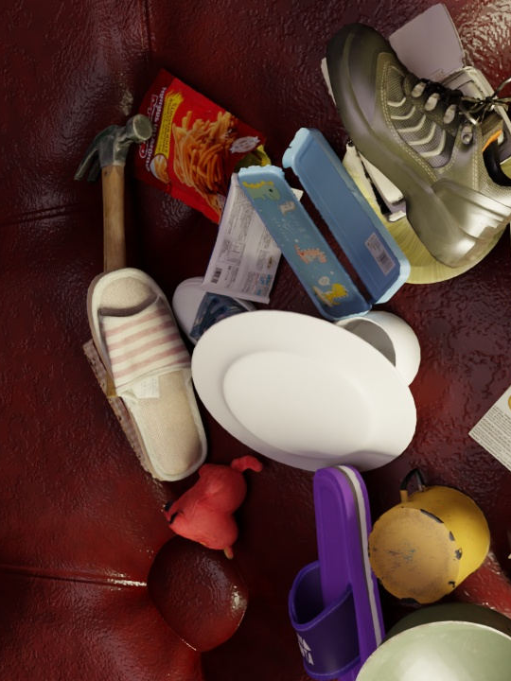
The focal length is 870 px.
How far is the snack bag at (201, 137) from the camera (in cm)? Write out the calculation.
Edge pixels: (150, 86), (269, 164)
Actual size ≈ 16.8 cm
Apparent size = √((269 − 150)² + (164 − 86)²) = 142 px
Depth = focal length × actual size ÷ apparent size = 870 × 16.8 ÷ 142 = 102.9 cm
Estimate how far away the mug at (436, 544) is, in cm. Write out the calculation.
Edge pixels: (464, 493), (394, 597)
Actual size ≈ 12.6 cm
Apparent size = √((464 − 394)² + (597 − 493)²) = 125 px
Depth = focal length × actual size ÷ apparent size = 870 × 12.6 ÷ 125 = 87.7 cm
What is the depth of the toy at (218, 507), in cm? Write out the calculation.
Edge pixels: (246, 455), (214, 550)
Actual size ≈ 11.9 cm
Apparent size = √((246 − 214)² + (550 − 455)²) = 100 px
Depth = focal length × actual size ÷ apparent size = 870 × 11.9 ÷ 100 = 103.5 cm
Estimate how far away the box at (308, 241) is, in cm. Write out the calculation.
Edge pixels: (287, 149), (386, 302)
Actual size ≈ 18.5 cm
Apparent size = √((386 − 287)² + (302 − 149)²) = 182 px
Depth = focal length × actual size ÷ apparent size = 870 × 18.5 ÷ 182 = 88.4 cm
